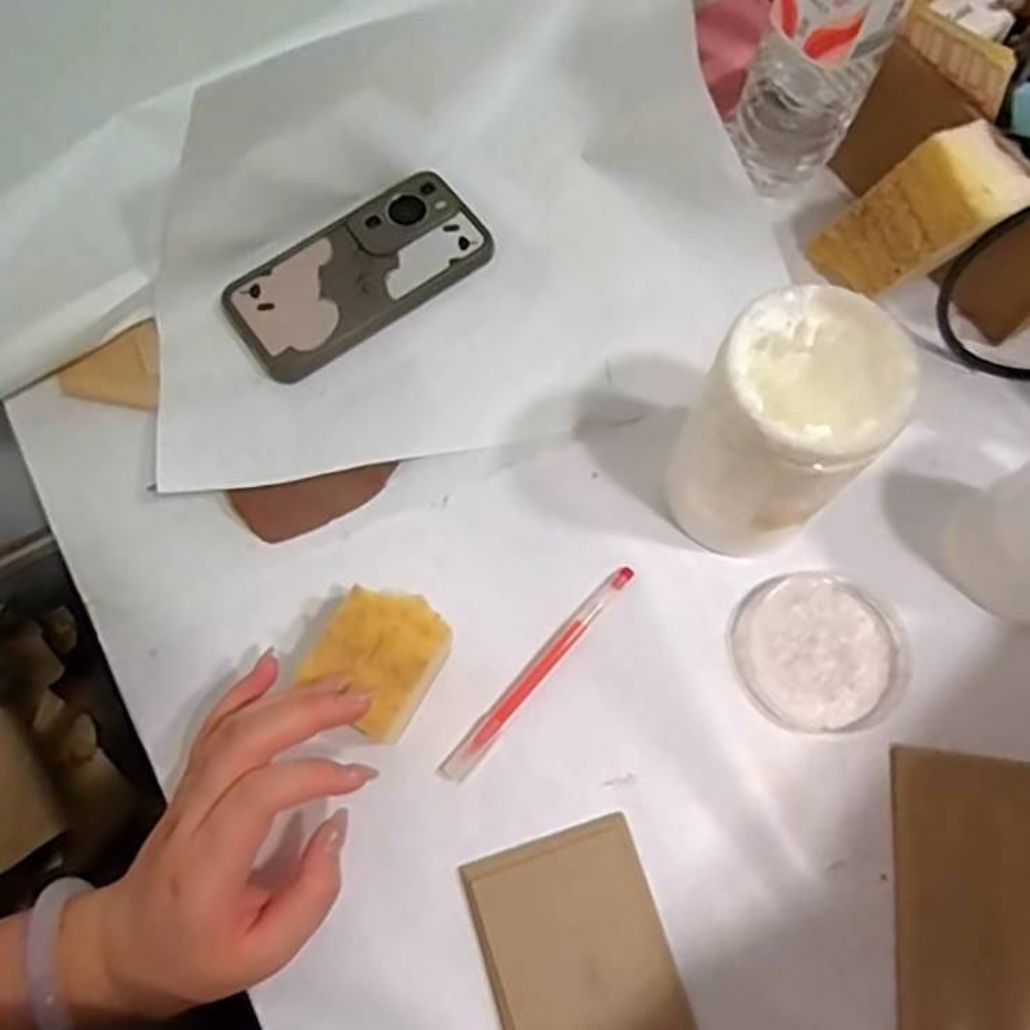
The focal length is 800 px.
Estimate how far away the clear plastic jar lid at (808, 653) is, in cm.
43.1
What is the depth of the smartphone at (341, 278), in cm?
51.0
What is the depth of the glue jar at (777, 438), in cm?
39.7
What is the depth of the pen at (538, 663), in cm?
42.5
